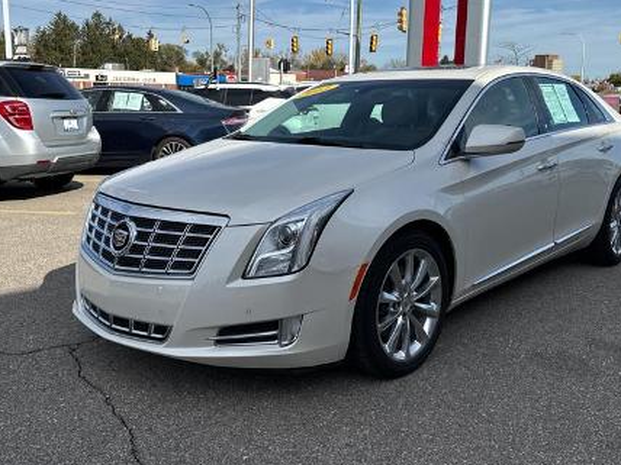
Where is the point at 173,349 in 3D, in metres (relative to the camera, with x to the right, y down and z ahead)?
(-0.60, 0.51, 3.12)

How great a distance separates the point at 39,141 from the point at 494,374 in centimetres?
636

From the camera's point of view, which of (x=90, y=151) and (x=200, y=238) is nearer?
(x=200, y=238)

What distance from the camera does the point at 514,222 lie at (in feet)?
14.0

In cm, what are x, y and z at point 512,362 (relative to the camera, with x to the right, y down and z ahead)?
(106, 68, 378)

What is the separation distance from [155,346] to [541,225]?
265cm

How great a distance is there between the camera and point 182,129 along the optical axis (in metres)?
10.8

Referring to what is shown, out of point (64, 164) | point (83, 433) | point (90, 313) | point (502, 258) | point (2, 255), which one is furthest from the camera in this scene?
point (64, 164)

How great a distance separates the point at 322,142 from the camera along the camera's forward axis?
407cm

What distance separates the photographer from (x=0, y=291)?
4.90m

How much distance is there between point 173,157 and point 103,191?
2.03 ft

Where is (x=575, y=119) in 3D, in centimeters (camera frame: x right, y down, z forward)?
(195, -83, 523)

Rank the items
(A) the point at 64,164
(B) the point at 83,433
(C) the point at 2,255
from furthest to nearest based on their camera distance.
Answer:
(A) the point at 64,164
(C) the point at 2,255
(B) the point at 83,433

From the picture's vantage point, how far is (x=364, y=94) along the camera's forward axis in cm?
461

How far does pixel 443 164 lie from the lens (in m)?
3.74

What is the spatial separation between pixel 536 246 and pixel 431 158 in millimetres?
1289

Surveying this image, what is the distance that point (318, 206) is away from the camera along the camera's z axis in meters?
3.12

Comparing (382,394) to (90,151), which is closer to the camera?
(382,394)

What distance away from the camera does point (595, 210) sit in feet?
17.4

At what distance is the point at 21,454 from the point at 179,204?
1201mm

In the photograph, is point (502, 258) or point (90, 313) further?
point (502, 258)

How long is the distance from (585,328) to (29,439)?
10.3 ft

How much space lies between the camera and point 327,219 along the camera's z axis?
311 cm
